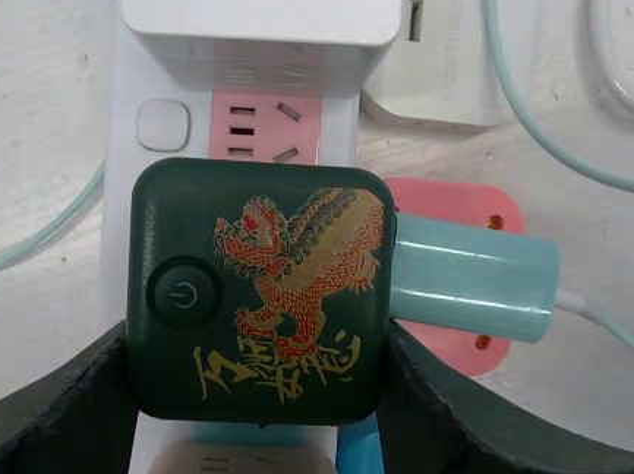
**Question:** With a horizontal ruler's zero at the left edge of the photo, which has the larger reading, the white adapter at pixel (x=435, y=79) or the dragon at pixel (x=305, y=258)?
**Answer:** the white adapter

**Question:** If a depth image from this camera shows near things brighter, would the white adapter appear brighter than the dragon?
**Answer:** no

**Question:** Which statement about distance from the camera is true: the white adapter is nearer or the dragon is nearer?
**Answer:** the dragon is nearer

**Question:** If you removed whichever of the white adapter or the dragon is further left in the image, which would remain?
**Answer:** the white adapter

**Question:** Cropping away the lower part of the picture bit by bit, which of the white adapter or the dragon is the last to remain?
**Answer:** the white adapter

